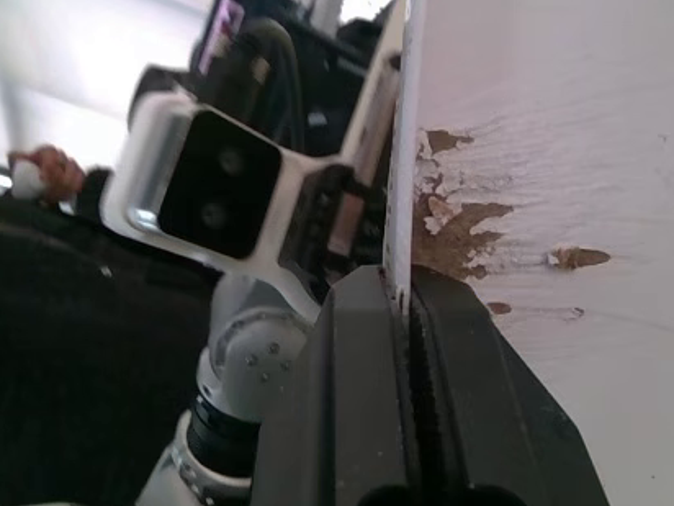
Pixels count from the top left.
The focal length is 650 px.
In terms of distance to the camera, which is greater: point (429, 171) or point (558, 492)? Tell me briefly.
Looks like point (429, 171).

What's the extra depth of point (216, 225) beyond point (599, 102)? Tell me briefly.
Roughly 86 mm.

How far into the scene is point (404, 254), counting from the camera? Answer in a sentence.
Its depth is about 88 mm.

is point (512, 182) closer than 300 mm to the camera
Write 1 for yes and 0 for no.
1

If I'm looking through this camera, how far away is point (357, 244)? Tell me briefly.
208 mm or so.

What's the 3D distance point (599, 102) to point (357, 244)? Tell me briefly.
About 105 mm, straight-line.

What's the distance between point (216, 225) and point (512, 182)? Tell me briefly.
Looks like 114 mm.

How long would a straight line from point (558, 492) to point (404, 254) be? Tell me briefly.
approx 37 mm

